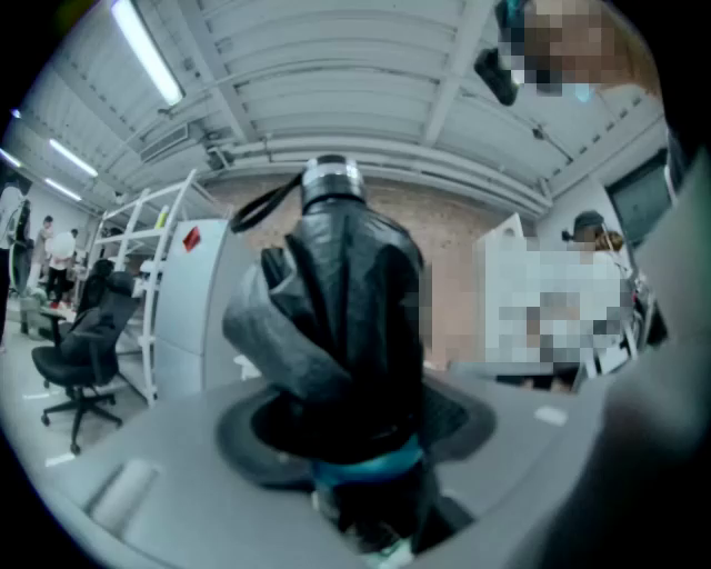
Operator: Which is further off, the brick wall near 450,278 or the folded black umbrella near 346,323?
Options: the folded black umbrella | the brick wall
Robot: the brick wall
Operator: Which is further off, the silver cap near 330,181 or point 234,263?
Options: the silver cap near 330,181 | point 234,263
Robot: point 234,263
Operator: Which is further off, point 239,275 or point 416,228?
Options: point 416,228 | point 239,275
Robot: point 416,228
Operator: Which is further off, point 289,208 or point 240,242?
Options: point 289,208 | point 240,242
Robot: point 289,208
Operator: What is the true 3D distance from the folded black umbrella near 346,323 to the silver cap near 330,181?
Options: 34 cm | 5 cm | 9 cm | 18 cm
Robot: 9 cm
Operator: Guess how far point 276,215 is from the lens.
Options: 151 cm | 71 cm
Robot: 151 cm
Operator: At what distance from the camera does point 279,143 appear?
Options: 484 cm | 972 cm | 241 cm | 120 cm
Robot: 120 cm
Operator: How far do you reckon the brick wall near 450,278 is from point 279,143?
Options: 115 cm | 203 cm
Robot: 203 cm
